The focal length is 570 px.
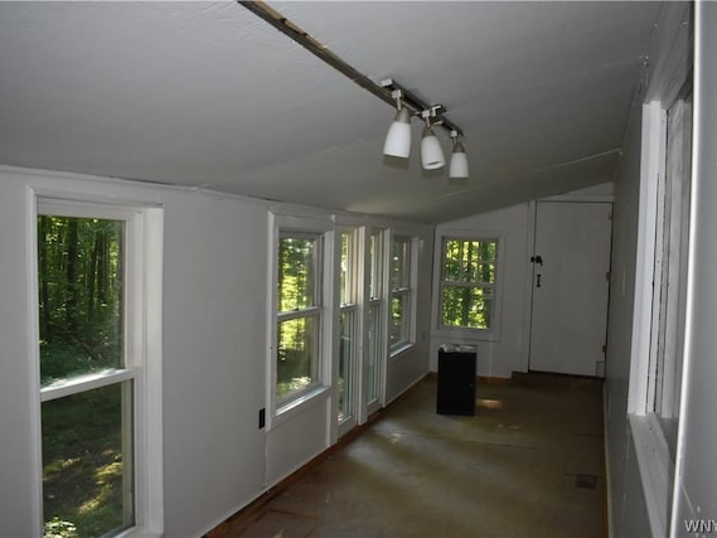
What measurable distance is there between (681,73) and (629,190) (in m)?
1.52

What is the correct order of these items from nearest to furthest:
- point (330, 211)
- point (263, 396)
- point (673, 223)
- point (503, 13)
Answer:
point (503, 13)
point (673, 223)
point (263, 396)
point (330, 211)

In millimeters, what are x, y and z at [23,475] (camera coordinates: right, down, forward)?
(-1234, 761, 2111)

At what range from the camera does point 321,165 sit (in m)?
3.02

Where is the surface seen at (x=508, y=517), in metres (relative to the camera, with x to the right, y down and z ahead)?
(0.97, 1.61, 3.73)

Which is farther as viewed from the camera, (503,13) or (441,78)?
(441,78)

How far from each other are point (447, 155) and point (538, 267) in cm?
449

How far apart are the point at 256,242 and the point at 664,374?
7.70 ft

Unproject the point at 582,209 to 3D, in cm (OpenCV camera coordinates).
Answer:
(284, -75, 728)

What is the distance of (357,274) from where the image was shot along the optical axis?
515cm

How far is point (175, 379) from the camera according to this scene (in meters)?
2.88

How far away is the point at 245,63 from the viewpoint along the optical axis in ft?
5.02

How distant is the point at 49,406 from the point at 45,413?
0.10ft

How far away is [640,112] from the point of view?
7.46ft

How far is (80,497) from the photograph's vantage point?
8.29ft

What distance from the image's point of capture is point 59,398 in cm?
234

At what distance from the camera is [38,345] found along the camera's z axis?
2.14 meters

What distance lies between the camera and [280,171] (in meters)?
2.93

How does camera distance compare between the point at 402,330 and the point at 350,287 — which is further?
the point at 402,330

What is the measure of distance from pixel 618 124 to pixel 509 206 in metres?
3.81

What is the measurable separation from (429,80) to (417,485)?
124 inches

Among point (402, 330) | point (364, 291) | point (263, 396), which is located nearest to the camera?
point (263, 396)
